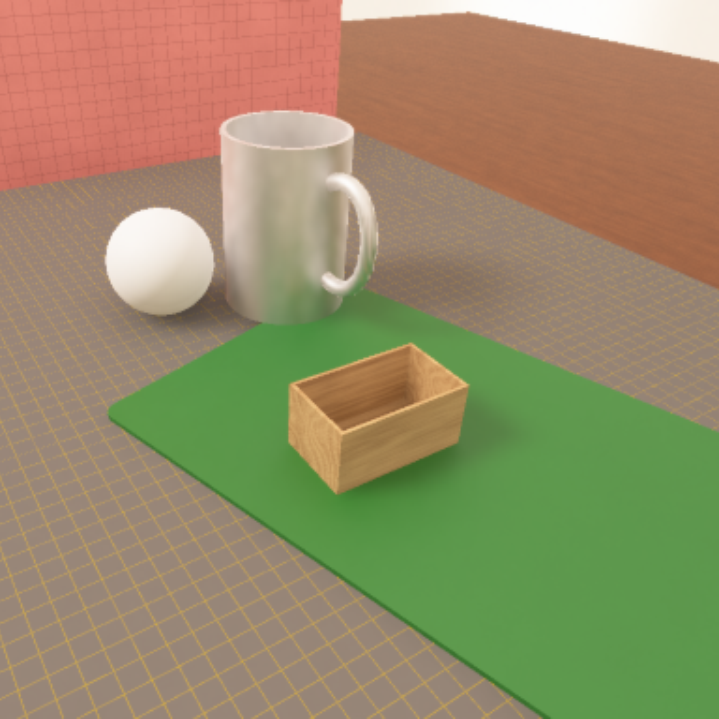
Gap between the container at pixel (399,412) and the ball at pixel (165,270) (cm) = 13
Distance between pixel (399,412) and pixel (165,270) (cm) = 18
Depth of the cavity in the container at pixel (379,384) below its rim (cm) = 3
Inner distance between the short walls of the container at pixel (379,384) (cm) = 7
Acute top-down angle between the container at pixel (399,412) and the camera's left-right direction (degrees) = 36
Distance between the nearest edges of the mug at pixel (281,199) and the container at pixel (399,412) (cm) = 6
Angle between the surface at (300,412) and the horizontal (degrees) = 90
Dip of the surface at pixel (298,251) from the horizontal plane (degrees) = 90
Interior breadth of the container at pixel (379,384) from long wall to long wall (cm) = 4
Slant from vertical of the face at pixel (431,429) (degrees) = 0
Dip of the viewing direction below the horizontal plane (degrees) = 33
